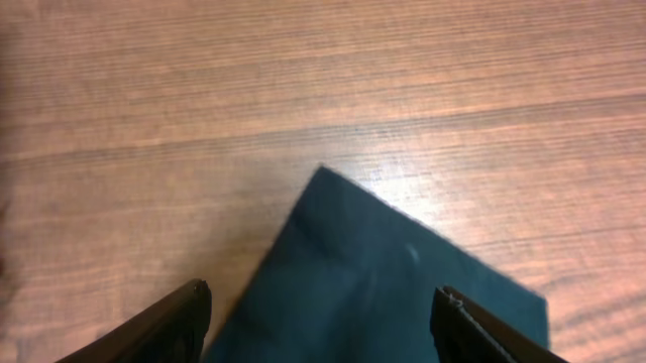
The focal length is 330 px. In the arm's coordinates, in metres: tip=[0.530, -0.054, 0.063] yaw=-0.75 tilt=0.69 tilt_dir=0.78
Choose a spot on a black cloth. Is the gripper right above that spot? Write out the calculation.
Black cloth: pixel (335, 304)
Where the gripper would land: (317, 282)
Error right in the picture ≈ 0.009 m
Error up in the picture ≈ -0.010 m
Picture right, in the arm's axes = (cos(yaw), sin(yaw)) = (cos(-0.75), sin(-0.75)) = (0.732, -0.682)
Picture up, in the arm's axes = (-sin(yaw), cos(yaw)) = (0.682, 0.732)
Move = error right · picture right + error up · picture up = 0.009 · (0.732, -0.682) + (-0.010) · (0.682, 0.732) = (0.000, -0.013) m
Target = tip + move = (0.530, -0.054) + (0.000, -0.013) = (0.530, -0.067) m
Distance to move = √(0.000² + (-0.013)²) = 0.013 m
Lined up (within 0.02 m)? 0.013 < 0.02, so yes
